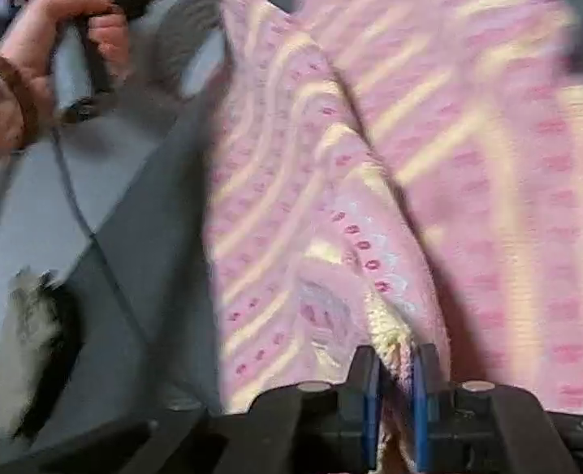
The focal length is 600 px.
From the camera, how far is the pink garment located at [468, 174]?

27 cm.

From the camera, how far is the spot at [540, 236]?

23 cm.

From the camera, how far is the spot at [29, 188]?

141 cm.

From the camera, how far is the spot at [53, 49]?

37 cm.

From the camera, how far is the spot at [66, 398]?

64 cm.

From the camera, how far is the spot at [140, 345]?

52 cm.

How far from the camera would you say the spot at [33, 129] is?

36 cm.

